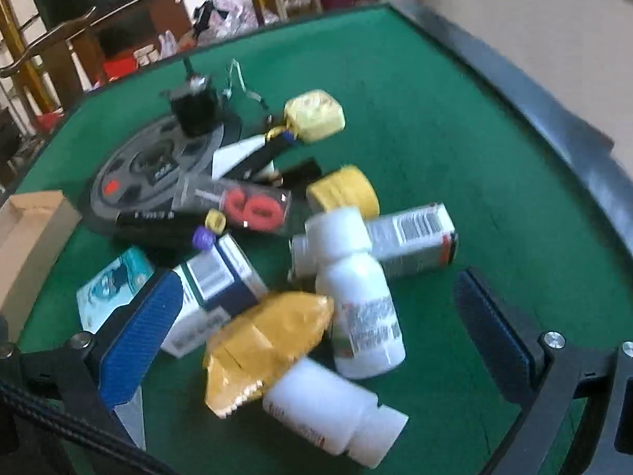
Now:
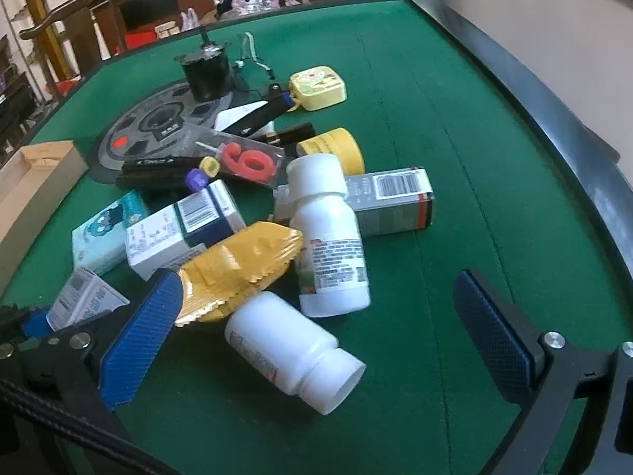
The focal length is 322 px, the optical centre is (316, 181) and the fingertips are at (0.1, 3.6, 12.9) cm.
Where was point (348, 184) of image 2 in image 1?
[369, 234]
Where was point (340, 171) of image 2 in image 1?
[362, 224]
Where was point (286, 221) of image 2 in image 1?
[310, 281]
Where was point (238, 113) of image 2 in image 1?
[236, 154]
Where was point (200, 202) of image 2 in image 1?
[211, 262]
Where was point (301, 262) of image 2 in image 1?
[333, 326]
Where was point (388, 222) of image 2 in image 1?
[412, 264]
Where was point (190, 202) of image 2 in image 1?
[201, 263]
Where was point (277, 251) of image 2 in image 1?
[310, 324]
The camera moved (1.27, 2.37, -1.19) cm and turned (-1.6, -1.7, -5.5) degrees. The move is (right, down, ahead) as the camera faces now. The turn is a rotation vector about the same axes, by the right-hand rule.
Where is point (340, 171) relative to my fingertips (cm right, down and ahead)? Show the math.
In image 1: (362, 224)
Lens distortion: small
Without the rotation = (362, 224) rotated by (1.6, 1.7, 5.5) degrees = (368, 220)
Parallax in y = 220 - 171 = 49 px
Pixels from centre = 220 - 181 = 39 px
Depth = (focal length * move down - pixels from centre * move ahead) / parallax = (322 * 2.37 - 39 * (-1.19)) / 49 = (763.14 - (-46.41)) / 49 = 809.55 / 49 = 16.5 cm
Right of the camera = (x - centre x) * depth / focal length = (340 - 316) * 16.5 / 322 = 1.2 cm
Down from the camera = (y - centre y) * depth / focal length = (171 - 181) * 16.5 / 322 = -0.5 cm
Offset = (right, down, depth) - fingertips = (1.2, -0.5, 16.5) - (0.1, 3.6, 12.9) = (1.1, -4.1, 3.6) cm
Would the fingertips close on that exact spot? no
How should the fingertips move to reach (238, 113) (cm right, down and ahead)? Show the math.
In image 1: (236, 154)
Lens distortion: too large to triangulate
Depth ~ 28.5 cm
Right of the camera ~ -7.1 cm
Down from the camera ~ -6.3 cm
Offset = (right, down, depth) - fingertips = (-7.1, -6.3, 28.5) - (0.1, 3.6, 12.9) = (-7.2, -9.9, 15.6) cm
Would the fingertips close on that exact spot? no
